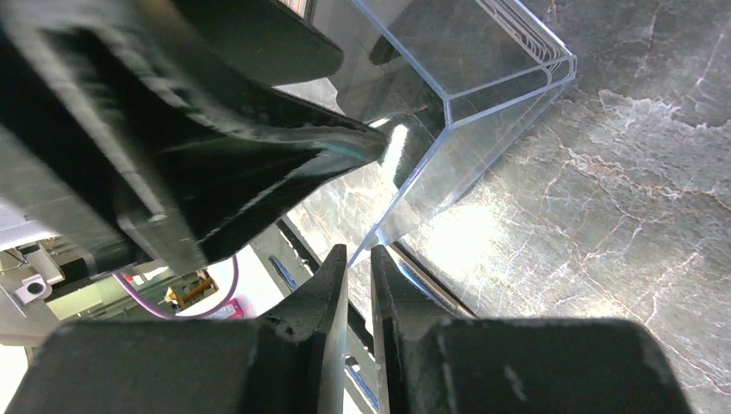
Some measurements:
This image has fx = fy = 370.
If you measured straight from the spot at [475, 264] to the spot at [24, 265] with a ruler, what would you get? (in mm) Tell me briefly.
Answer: Going straight from the spot at [475, 264] to the spot at [24, 265] covers 962 millimetres.
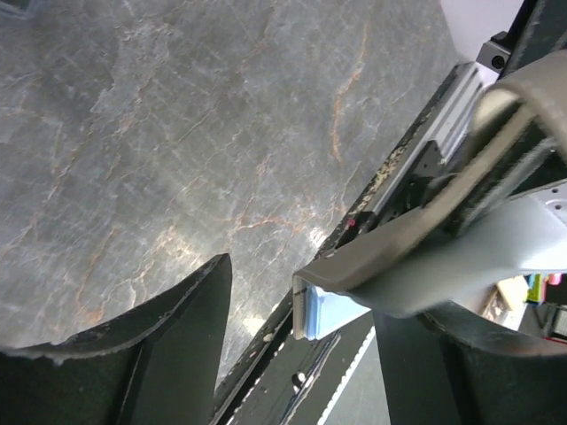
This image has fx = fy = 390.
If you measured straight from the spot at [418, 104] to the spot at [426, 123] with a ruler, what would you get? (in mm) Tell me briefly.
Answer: Going straight from the spot at [418, 104] to the spot at [426, 123] covers 33 millimetres.
